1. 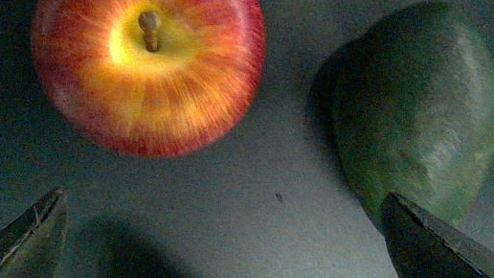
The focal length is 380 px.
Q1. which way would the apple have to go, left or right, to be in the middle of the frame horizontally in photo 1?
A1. Right.

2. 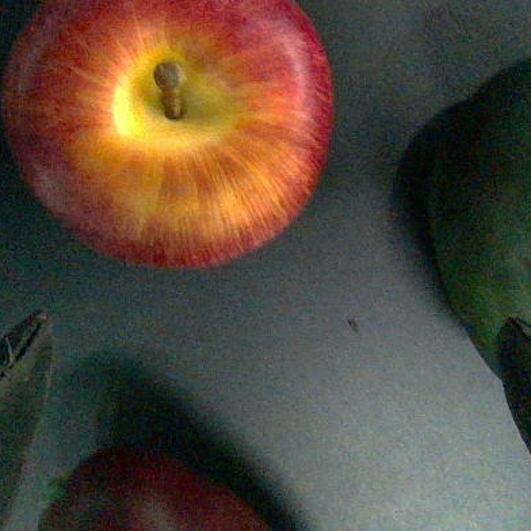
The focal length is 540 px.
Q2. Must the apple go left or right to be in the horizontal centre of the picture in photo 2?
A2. Right.

